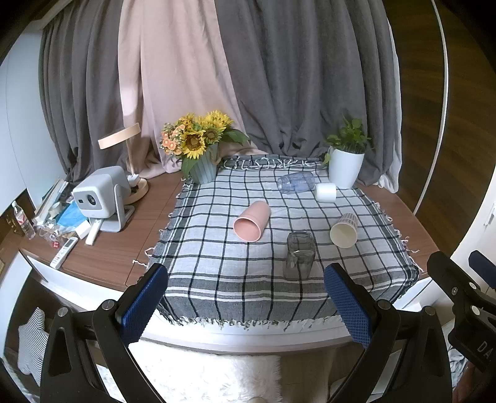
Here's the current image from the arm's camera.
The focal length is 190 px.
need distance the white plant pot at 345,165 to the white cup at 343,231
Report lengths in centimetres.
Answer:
30.7
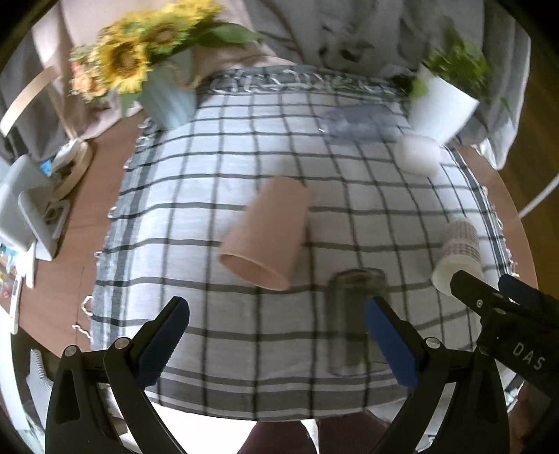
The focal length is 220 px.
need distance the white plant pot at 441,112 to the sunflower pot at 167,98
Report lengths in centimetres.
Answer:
51.2
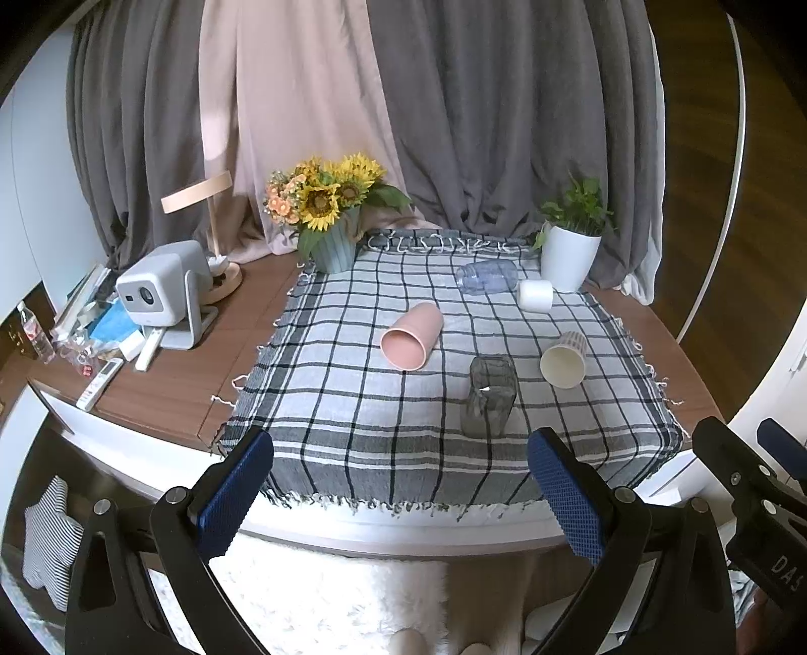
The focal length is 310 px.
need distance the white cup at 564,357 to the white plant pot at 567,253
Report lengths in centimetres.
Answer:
30.4
